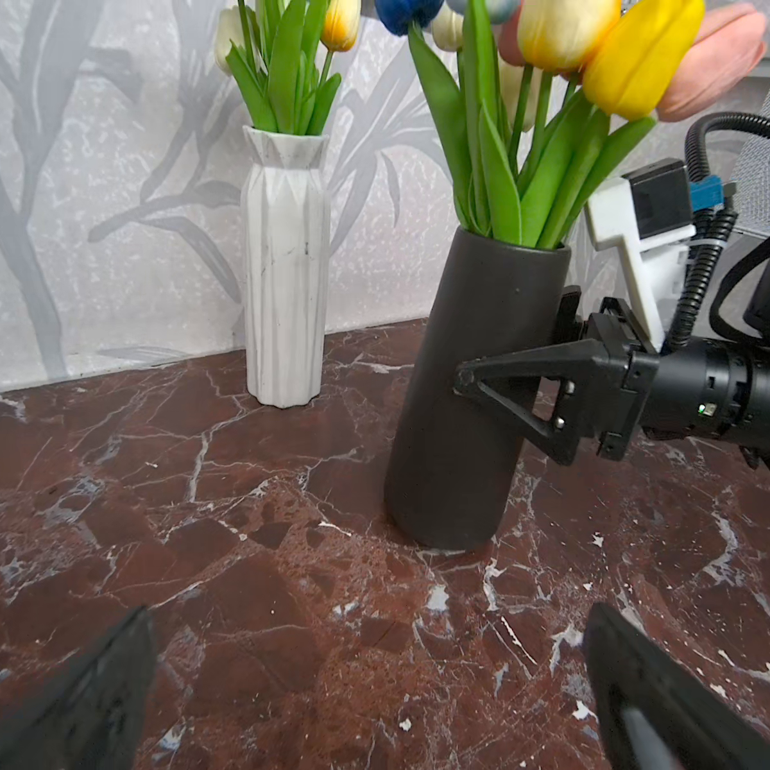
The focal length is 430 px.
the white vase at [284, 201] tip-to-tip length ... 0.238 meters
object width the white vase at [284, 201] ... 0.075 meters
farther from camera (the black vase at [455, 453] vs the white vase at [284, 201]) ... The white vase
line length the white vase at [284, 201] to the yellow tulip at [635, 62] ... 0.255 meters
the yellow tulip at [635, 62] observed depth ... 0.185 meters
